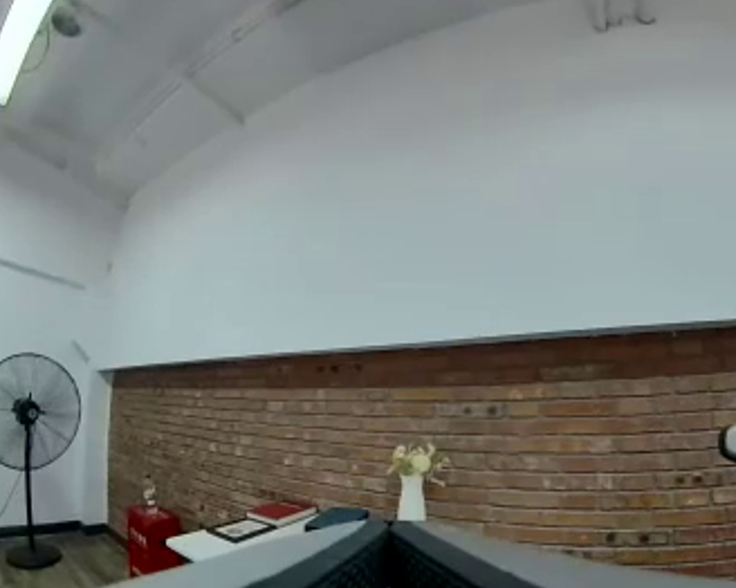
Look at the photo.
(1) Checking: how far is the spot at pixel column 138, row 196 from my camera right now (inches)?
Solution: 117.1
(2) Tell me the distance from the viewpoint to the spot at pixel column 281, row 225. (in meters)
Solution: 1.663
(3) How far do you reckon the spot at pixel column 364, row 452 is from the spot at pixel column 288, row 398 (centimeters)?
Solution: 46.7
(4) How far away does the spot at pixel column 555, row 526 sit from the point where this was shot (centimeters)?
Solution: 81.4
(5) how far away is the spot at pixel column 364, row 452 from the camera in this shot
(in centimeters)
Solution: 121.9
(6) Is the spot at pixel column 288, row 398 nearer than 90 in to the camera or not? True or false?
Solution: true
